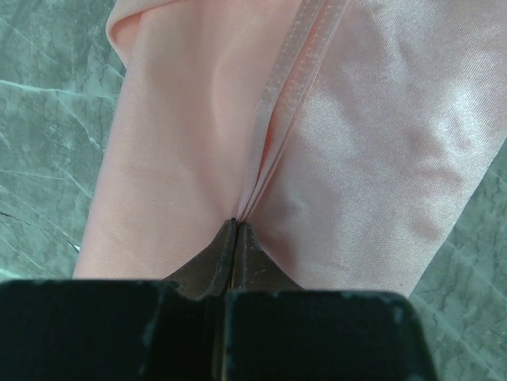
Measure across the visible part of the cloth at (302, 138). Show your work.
True span: about 17.1 cm
Edges: (111, 129), (498, 149)
Apparent span = sqrt((498 - 111)^2 + (149 - 129)^2) = 388 px
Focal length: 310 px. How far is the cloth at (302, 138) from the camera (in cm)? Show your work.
Depth = focal length * true span / apparent span = 310 * 17.1 / 388 = 13.7 cm
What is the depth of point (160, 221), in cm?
15.0
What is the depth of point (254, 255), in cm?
10.1
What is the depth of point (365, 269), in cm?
14.5
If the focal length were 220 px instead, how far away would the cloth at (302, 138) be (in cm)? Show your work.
Depth = focal length * true span / apparent span = 220 * 17.1 / 388 = 9.7 cm
